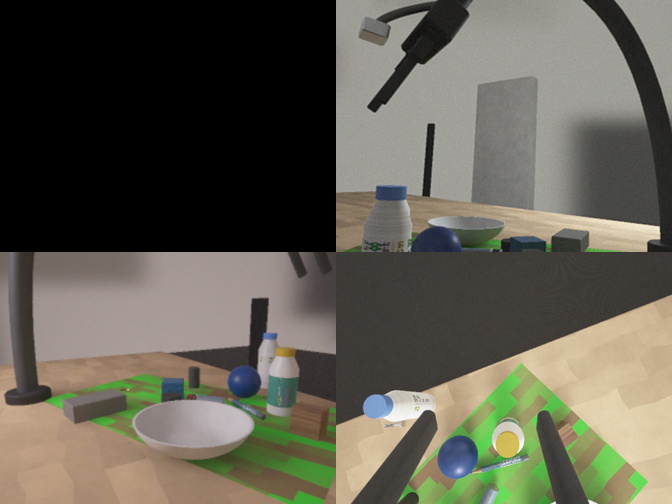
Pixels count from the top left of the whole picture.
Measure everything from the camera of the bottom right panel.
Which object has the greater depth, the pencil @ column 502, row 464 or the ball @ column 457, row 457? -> Farther: the pencil
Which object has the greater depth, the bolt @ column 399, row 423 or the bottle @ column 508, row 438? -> Farther: the bolt
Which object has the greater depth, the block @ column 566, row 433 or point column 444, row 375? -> Farther: point column 444, row 375
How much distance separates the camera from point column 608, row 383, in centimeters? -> Around 32.6 cm.
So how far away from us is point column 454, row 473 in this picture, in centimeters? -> Depth: 25.6 cm.
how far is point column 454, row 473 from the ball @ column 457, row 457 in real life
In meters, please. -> approx 0.024 m
